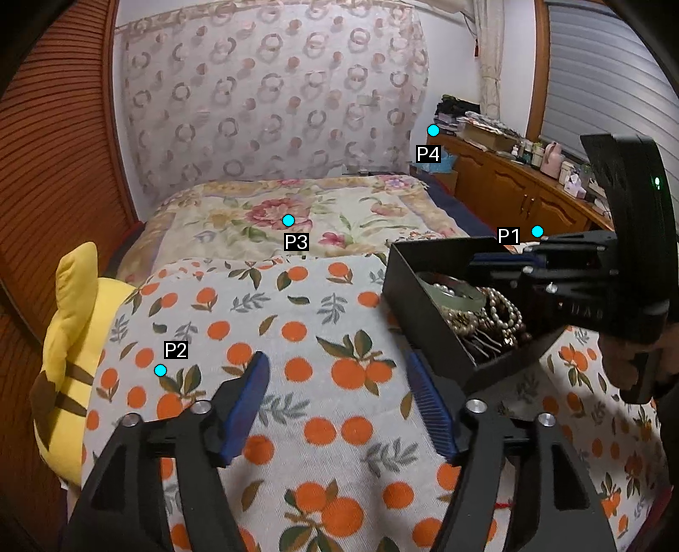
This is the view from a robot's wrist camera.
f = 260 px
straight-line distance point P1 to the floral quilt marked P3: 135 centimetres
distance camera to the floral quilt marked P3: 95 centimetres
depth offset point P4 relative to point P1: 67 centimetres
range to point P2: 17 centimetres
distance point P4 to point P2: 239 centimetres
